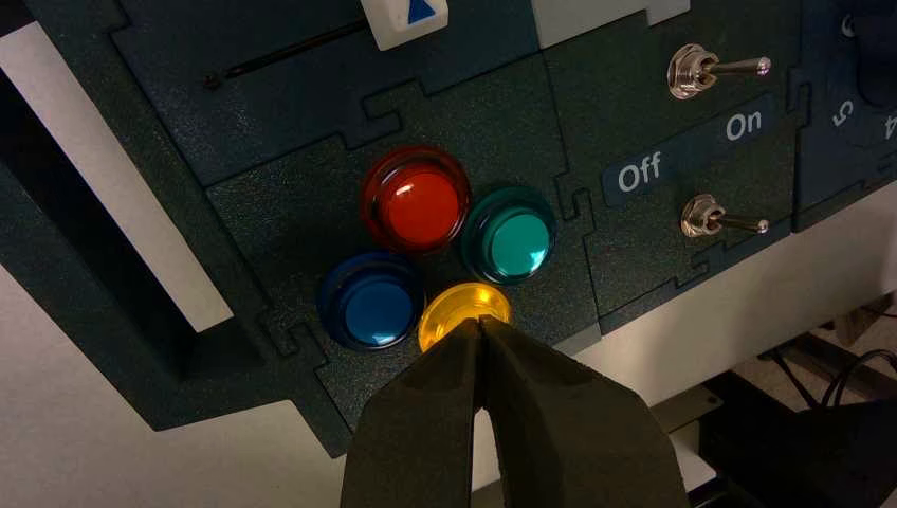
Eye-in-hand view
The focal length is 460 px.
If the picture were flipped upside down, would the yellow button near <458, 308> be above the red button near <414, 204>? Yes
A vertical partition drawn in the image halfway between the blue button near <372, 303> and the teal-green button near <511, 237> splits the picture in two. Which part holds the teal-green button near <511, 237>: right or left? Right
